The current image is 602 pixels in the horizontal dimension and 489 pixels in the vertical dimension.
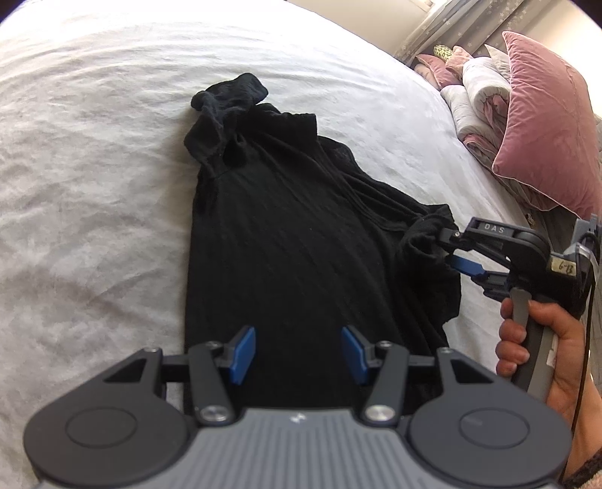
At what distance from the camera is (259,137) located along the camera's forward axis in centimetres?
24.9

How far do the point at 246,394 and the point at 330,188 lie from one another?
0.20m

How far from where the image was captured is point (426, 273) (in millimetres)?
261

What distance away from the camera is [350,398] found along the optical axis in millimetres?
177

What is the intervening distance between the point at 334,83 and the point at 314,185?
32.0cm

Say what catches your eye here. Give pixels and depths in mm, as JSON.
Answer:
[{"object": "black shirt", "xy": [286, 245], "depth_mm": 211}, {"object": "rolled duvet", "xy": [478, 87], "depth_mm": 629}, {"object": "white bed sheet", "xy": [94, 169], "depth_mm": 167}]

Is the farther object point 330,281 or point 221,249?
point 330,281

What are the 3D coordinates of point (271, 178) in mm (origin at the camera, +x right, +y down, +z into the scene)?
(-23, -76, 237)

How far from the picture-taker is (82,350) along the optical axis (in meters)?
0.12

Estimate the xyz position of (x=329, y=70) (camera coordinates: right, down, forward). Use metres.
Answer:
(0.063, -0.395, 0.469)

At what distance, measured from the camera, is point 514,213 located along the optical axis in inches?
25.62

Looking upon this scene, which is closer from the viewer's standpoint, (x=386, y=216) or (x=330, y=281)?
(x=330, y=281)

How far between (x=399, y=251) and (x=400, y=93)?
2.061ft

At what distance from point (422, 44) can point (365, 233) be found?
7.087 feet

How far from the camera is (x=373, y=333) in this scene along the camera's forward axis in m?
0.21

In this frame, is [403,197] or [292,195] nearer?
[292,195]

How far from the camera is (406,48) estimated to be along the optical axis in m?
1.51

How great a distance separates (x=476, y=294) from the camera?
1.084 feet
